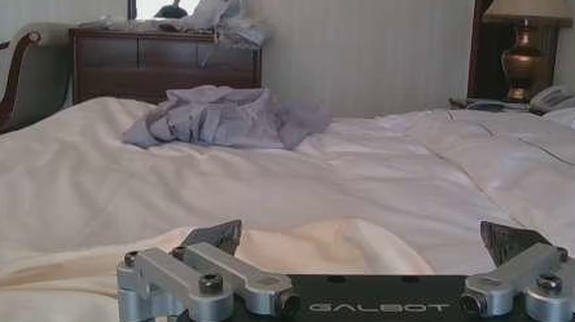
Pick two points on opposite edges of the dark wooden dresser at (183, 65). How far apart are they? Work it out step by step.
Actual span: about 112.2 cm
Edges: (74, 65), (260, 65)
Span in pixels = 260 - 74 = 186 px
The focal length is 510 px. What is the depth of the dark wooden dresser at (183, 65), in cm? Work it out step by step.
Distance = focal length * actual span / span in pixels = 510 * 112.2 / 186 = 307.6 cm
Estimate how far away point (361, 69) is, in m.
3.77
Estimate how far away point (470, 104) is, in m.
2.50
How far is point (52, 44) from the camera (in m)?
2.90
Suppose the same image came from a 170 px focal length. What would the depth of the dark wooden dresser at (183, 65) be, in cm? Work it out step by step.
Distance = focal length * actual span / span in pixels = 170 * 112.2 / 186 = 102.5 cm
